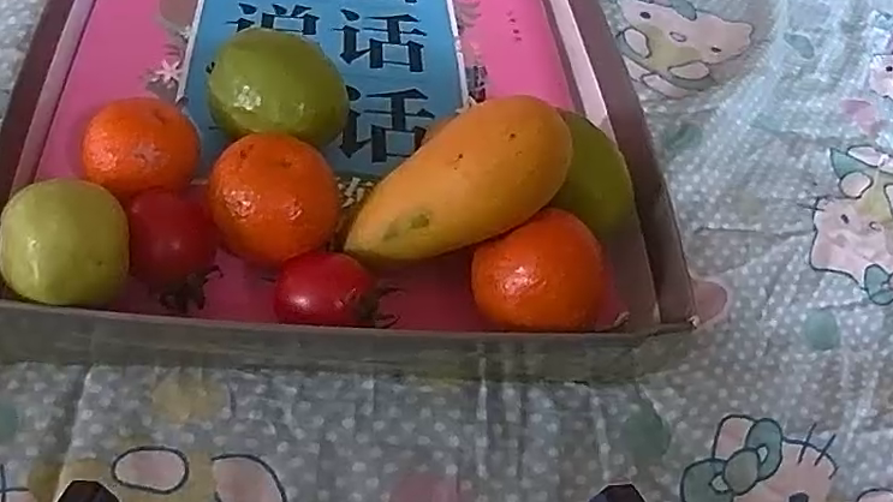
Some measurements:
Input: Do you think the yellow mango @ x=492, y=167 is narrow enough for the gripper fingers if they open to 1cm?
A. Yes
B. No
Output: B. No
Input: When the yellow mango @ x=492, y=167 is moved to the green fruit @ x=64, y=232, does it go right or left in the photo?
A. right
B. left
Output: B. left
